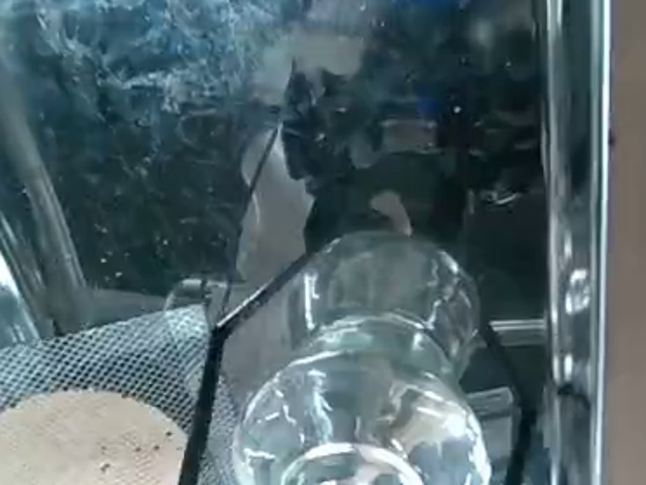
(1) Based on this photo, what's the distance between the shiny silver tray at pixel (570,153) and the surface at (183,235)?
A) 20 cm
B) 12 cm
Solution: B) 12 cm
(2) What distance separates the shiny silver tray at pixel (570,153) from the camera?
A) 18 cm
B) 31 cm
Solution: A) 18 cm
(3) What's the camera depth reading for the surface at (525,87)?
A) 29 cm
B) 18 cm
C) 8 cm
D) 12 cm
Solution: B) 18 cm
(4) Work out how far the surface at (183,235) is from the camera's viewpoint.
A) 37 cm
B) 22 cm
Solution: B) 22 cm
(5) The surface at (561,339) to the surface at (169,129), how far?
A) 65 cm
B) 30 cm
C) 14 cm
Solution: C) 14 cm
